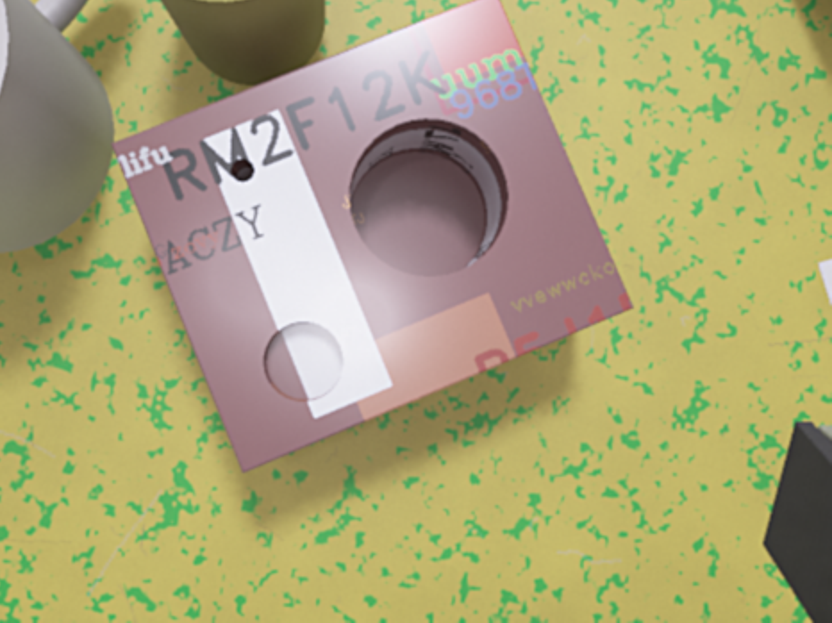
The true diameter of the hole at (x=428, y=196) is 1.5 inches.
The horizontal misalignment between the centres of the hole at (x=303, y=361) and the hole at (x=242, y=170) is 1.9 inches.
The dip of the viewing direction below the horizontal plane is 85 degrees.
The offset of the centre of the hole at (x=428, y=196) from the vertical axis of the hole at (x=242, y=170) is 1.8 inches.
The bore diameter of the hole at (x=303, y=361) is 0.8 inches.
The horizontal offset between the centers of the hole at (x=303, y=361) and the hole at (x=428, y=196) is 2.0 inches.
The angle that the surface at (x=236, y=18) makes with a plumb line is 0 degrees.
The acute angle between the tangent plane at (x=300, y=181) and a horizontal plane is 0 degrees.
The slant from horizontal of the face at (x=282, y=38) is 89 degrees.
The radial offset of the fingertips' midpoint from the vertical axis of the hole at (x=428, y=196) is 2.1 inches.
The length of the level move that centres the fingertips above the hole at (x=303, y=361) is 0.7 inches.
